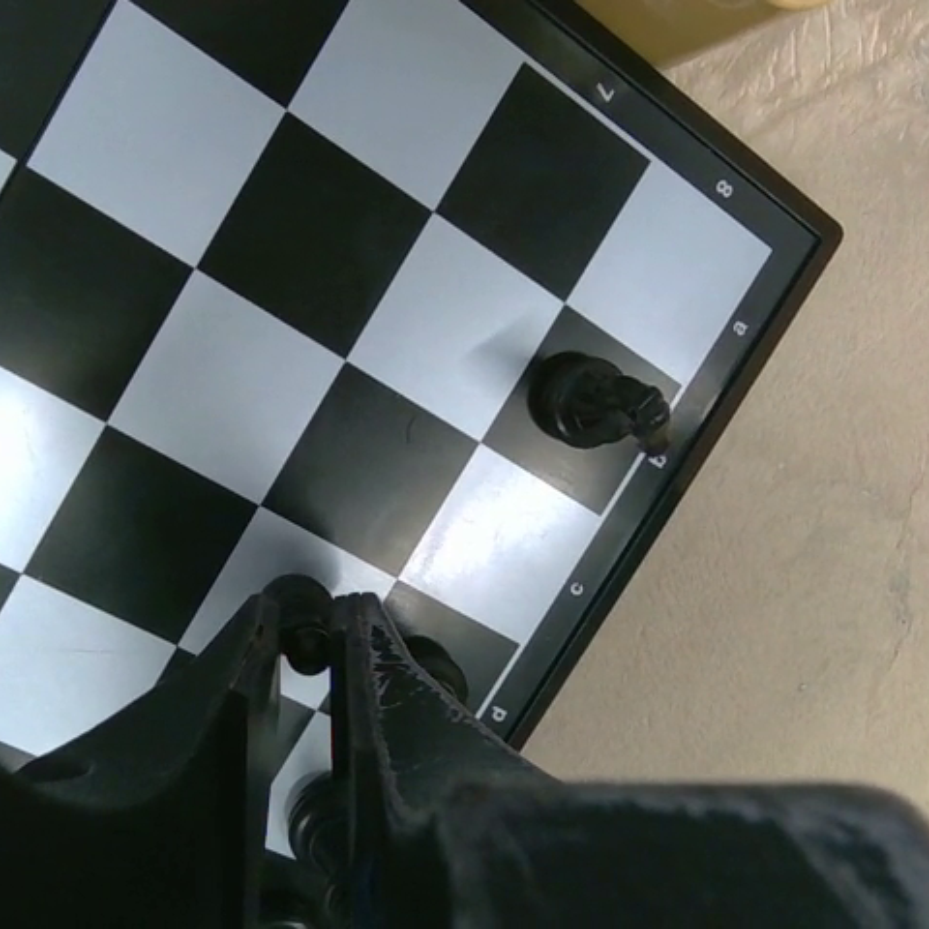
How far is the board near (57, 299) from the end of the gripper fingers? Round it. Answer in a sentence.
It's 3 inches.
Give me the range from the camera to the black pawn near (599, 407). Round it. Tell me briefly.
About 6 inches.
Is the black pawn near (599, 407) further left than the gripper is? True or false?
false
